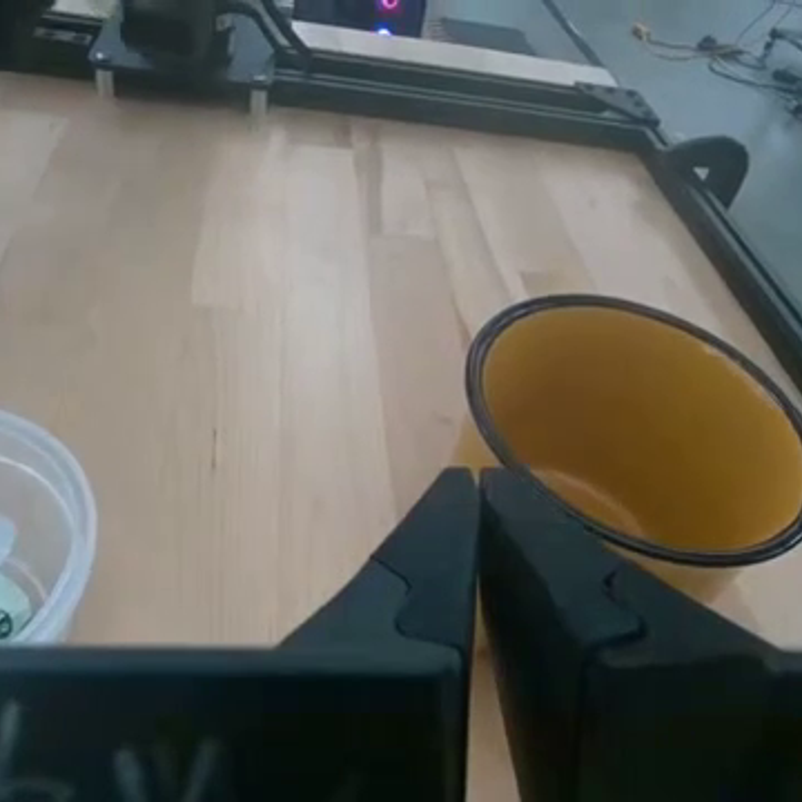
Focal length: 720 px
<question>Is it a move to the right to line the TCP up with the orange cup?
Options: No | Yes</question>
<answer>Yes</answer>
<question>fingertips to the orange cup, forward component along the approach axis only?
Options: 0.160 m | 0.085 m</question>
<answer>0.160 m</answer>
